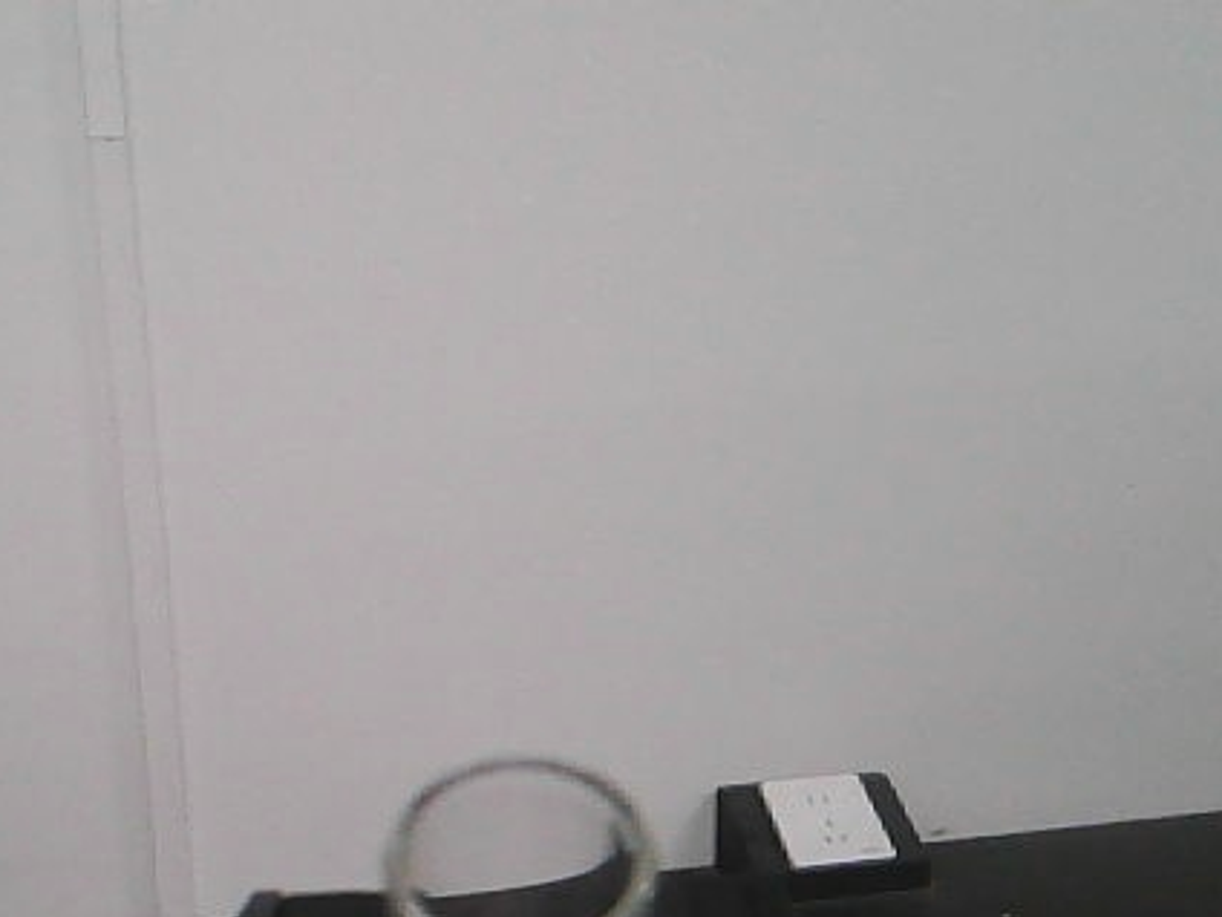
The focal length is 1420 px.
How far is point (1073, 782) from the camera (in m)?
1.219
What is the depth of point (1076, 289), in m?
1.119
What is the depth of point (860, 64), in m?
1.040
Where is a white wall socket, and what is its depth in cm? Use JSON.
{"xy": [822, 814], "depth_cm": 112.0}
